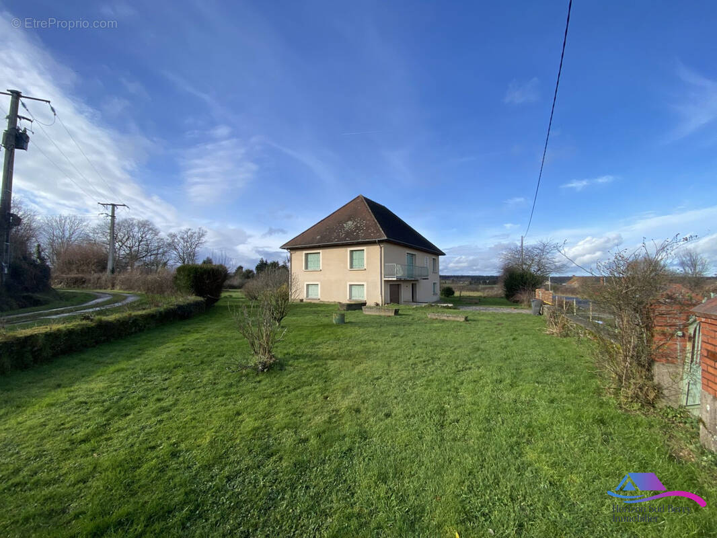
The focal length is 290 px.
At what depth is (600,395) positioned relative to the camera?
4070mm

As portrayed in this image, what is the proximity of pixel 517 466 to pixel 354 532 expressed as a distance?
1618mm

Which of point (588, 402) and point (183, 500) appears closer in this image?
point (183, 500)

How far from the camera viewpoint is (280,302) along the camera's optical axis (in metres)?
8.95

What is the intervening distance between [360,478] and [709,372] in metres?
3.40

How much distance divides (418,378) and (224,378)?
3398 millimetres

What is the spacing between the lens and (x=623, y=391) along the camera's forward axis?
3770 millimetres

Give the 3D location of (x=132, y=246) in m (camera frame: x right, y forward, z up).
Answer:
(-29.41, 37.91, 2.93)

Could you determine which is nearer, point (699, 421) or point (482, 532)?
point (482, 532)

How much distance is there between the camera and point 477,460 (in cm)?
278

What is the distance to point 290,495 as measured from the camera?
2.45 meters

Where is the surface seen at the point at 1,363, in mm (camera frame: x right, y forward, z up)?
(-6515, 5316, -1722)

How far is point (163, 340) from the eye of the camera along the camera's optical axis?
812 centimetres

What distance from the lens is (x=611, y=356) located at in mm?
4105

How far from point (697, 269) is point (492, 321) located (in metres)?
7.21

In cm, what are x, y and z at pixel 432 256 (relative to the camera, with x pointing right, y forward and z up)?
(664, 2608, 111)

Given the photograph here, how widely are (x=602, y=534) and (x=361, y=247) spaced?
18.1 m

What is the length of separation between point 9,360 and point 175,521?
20.0 ft

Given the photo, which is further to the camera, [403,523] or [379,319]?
[379,319]

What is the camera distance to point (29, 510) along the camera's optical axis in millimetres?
2283

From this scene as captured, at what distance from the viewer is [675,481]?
7.76 feet

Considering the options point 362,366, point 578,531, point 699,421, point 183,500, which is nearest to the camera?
point 578,531

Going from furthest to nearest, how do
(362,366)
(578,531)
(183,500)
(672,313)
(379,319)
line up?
(379,319), (362,366), (672,313), (183,500), (578,531)
